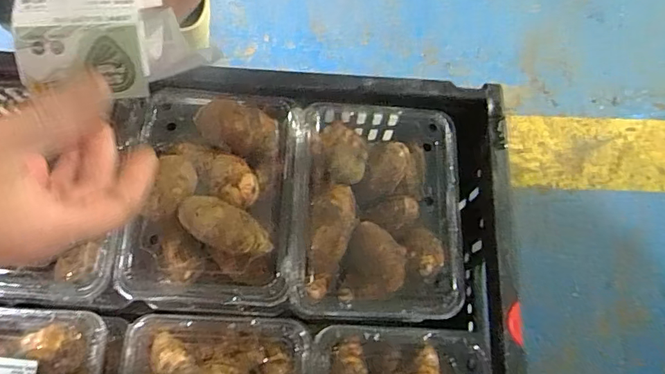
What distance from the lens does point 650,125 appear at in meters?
0.827

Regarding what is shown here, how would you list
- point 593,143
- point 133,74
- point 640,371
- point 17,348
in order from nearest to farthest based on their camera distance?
1. point 133,74
2. point 17,348
3. point 640,371
4. point 593,143

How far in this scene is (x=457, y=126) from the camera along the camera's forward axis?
0.409 metres

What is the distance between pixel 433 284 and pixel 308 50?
0.593 m

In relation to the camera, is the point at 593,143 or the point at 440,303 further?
the point at 593,143

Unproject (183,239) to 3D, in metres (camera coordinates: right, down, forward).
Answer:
(-0.122, 0.043, 0.389)

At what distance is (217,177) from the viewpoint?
1.265ft

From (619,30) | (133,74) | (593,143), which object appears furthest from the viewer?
(619,30)

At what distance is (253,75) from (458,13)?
623 millimetres

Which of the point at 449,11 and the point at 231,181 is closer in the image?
the point at 231,181

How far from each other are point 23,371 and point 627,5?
3.622 ft

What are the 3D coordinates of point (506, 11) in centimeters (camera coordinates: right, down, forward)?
(33.3, -33.5, 90.6)

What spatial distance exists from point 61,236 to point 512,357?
29.4 centimetres

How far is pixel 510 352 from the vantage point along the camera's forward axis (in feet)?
1.100

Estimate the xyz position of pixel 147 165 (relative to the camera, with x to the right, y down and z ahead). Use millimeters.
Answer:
(-107, -13, 273)

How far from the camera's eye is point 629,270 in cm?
73.2

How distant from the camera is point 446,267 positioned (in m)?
0.367

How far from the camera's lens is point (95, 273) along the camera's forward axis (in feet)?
1.165

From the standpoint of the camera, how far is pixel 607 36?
3.034 ft

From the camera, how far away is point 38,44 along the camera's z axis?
0.802ft

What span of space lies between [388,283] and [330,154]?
0.112 m

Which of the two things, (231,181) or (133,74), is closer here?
(133,74)

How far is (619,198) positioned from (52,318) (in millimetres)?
809
